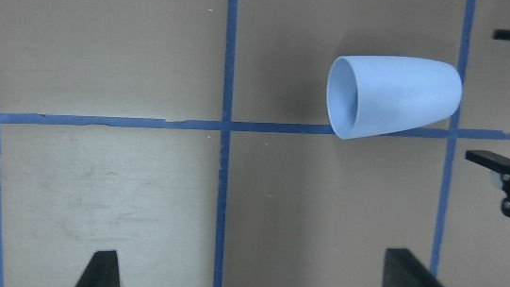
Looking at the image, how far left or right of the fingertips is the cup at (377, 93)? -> My estimate is 0.122 m right.
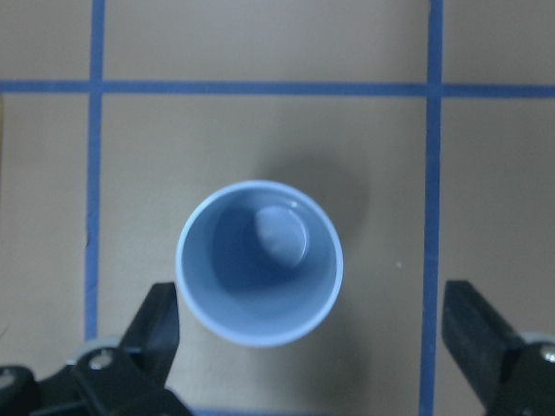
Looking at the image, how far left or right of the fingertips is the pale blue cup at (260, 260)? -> My estimate is 0.027 m left.
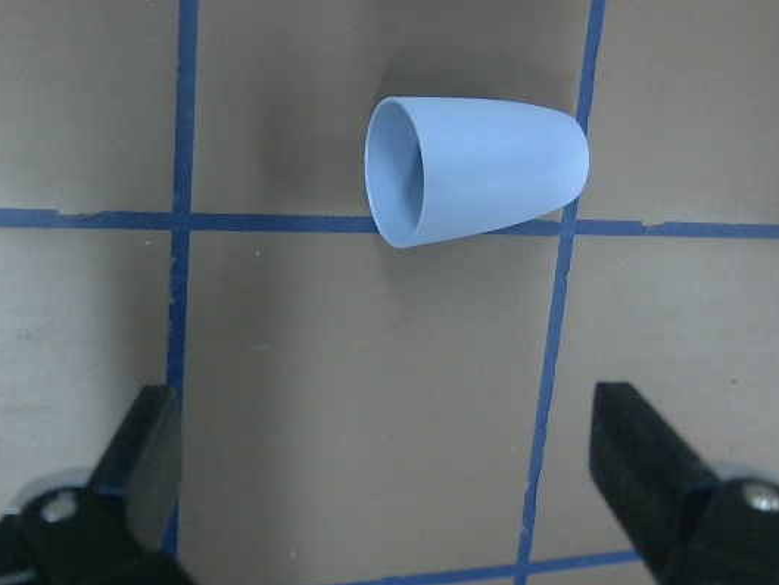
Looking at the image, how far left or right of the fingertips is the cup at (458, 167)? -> My estimate is 0.045 m right.
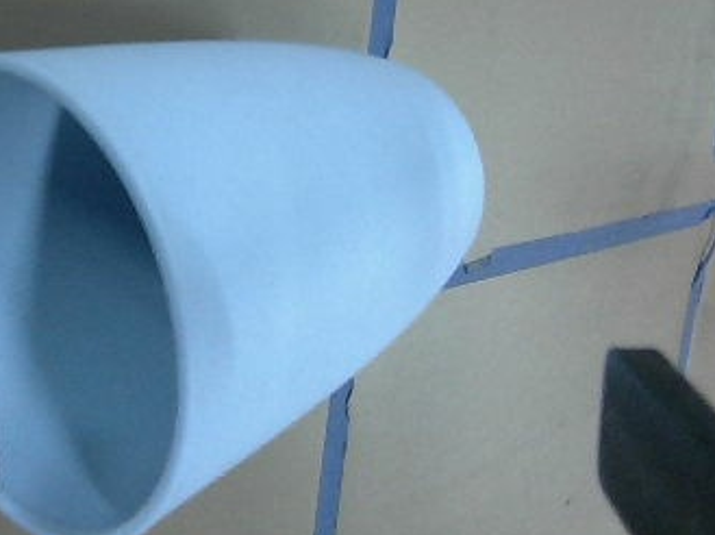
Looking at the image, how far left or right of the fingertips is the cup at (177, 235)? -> My estimate is 0.017 m left.
